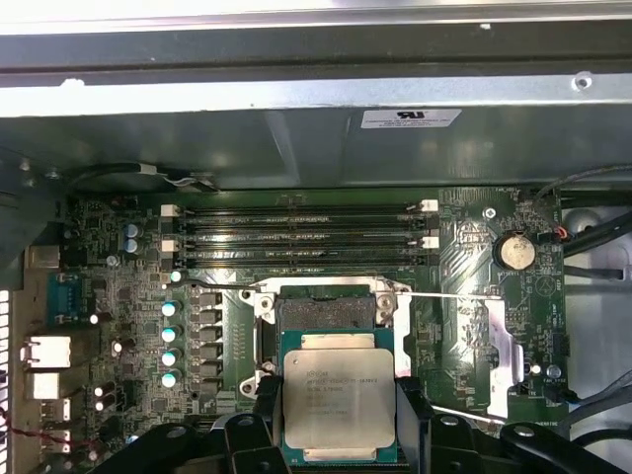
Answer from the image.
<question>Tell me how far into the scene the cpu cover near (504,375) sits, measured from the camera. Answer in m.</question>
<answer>0.185</answer>
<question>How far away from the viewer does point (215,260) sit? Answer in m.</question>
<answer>0.236</answer>
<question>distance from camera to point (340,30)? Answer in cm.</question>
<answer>8.7</answer>
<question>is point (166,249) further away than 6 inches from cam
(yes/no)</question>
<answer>Yes</answer>
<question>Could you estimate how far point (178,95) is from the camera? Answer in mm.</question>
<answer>89</answer>
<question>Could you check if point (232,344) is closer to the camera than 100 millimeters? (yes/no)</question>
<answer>No</answer>
